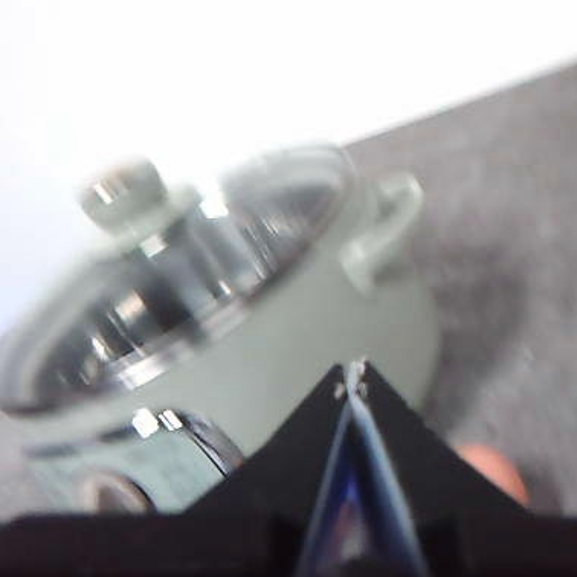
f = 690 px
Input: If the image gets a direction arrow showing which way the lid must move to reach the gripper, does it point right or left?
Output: right
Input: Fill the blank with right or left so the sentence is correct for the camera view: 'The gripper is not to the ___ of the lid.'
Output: left
